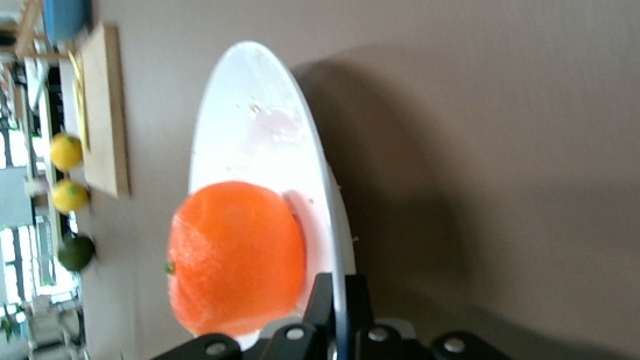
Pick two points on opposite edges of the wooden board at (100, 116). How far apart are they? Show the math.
Real size ≈ 25.0 cm
Opposite edges: (95, 28), (106, 191)
Size in pixels = sqrt((106 - 95)^2 + (191 - 28)^2) = 163 px
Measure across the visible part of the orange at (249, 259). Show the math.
Real size ≈ 5.9 cm
Opposite edges: (168, 259), (304, 259)
Size in pixels = 304 - 168 = 136 px
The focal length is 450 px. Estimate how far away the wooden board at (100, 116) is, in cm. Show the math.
Depth = focal length * real size / size in pixels = 450 * 25.0 / 163 = 69.0 cm
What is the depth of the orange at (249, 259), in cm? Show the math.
Depth = focal length * real size / size in pixels = 450 * 5.9 / 136 = 19.5 cm
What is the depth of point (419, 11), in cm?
17.3
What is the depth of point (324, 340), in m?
0.13
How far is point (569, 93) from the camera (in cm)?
12.9
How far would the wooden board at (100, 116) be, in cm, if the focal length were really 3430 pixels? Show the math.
Depth = focal length * real size / size in pixels = 3430 * 25.0 / 163 = 526.1 cm
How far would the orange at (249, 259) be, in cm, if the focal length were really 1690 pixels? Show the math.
Depth = focal length * real size / size in pixels = 1690 * 5.9 / 136 = 73.3 cm
